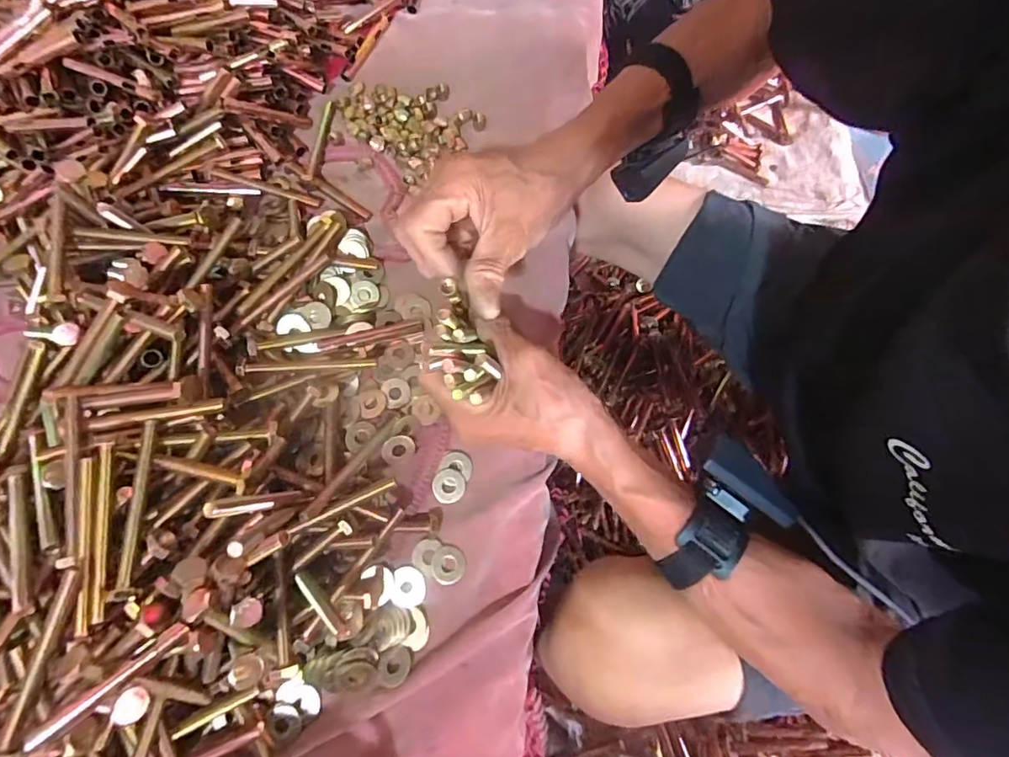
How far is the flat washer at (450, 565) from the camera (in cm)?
37.9
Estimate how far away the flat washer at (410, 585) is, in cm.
37.4
